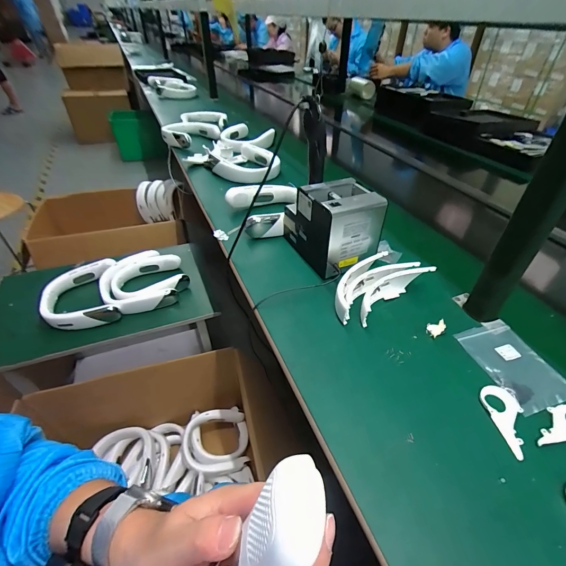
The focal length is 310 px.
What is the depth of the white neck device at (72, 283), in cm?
88.5
